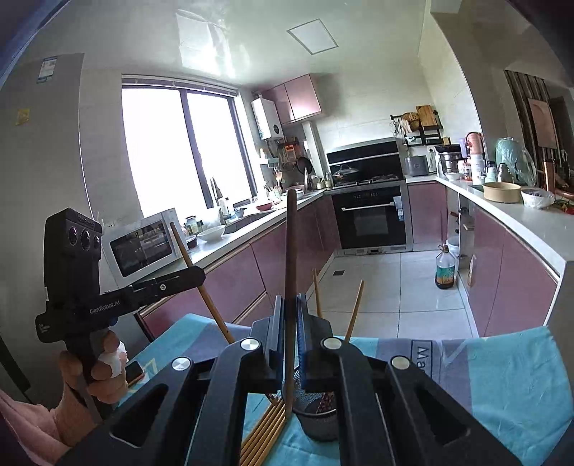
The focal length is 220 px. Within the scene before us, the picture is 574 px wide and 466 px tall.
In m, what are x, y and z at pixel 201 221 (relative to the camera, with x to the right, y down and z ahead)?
(-0.634, -0.194, 1.515)

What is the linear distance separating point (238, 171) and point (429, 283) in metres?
2.078

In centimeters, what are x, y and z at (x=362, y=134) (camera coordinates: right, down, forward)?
(86.7, -133.5, 224.6)

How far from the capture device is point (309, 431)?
192mm

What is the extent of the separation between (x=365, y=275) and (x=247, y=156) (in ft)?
5.638

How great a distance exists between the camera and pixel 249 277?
1.118 metres

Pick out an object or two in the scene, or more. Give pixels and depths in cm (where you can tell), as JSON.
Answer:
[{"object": "holder", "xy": [316, 412]}, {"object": "phone", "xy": [133, 373], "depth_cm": 34.4}]

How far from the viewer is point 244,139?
2.158 meters

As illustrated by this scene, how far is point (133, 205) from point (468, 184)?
2085mm

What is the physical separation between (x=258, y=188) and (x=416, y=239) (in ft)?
5.747

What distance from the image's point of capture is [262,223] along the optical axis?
50.23 inches

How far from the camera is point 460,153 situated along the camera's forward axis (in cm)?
121.7

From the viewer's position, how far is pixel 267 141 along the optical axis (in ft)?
7.563

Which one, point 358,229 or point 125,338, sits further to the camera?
point 358,229

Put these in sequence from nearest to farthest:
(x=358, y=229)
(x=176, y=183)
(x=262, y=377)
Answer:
(x=262, y=377) → (x=176, y=183) → (x=358, y=229)

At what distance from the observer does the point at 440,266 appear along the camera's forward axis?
52.16 inches

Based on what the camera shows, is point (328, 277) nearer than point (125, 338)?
No

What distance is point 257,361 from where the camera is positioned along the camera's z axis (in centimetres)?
6.6
